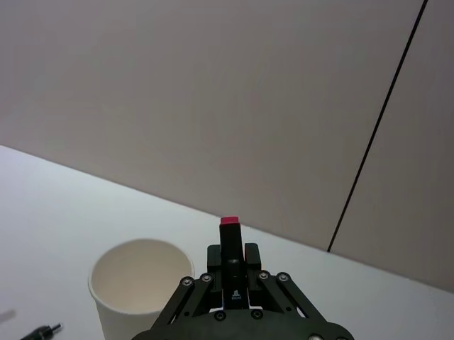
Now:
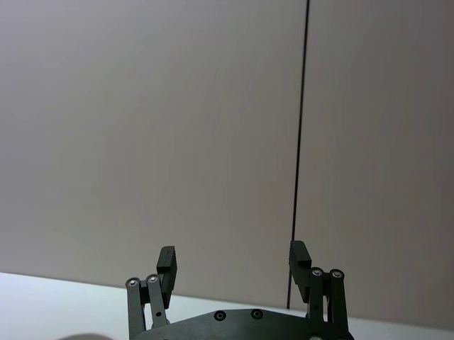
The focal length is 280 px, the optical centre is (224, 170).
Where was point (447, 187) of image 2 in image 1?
out of view
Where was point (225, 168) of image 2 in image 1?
[301, 107]
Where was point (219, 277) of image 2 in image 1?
[270, 210]
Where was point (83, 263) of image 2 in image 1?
[144, 174]
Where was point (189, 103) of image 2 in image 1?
[277, 27]
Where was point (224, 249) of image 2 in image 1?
[281, 186]
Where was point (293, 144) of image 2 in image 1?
[384, 91]
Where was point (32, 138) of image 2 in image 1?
[105, 44]
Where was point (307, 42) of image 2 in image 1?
out of view
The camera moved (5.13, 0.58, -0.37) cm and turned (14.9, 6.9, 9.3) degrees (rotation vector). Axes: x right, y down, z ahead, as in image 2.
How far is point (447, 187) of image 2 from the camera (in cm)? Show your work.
In image 1: out of view, so can't triangulate
Depth ~ 36.9 cm
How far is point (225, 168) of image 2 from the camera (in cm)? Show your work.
In image 1: (301, 107)
Lens distortion: small
Without the rotation = (301, 107) rotated by (-14.9, -6.9, -9.3) degrees = (259, 173)
Shift in x = 259 - 225 = 34 px
Pixels from centre = 259 - 224 = 35 px
Depth = (focal length * move right - pixels from centre * move ahead) / shift = (280 * 5.13 - 35 * (-0.37)) / 34 = (1436.4 - (-12.95)) / 34 = 1449.35 / 34 = 42.6 cm
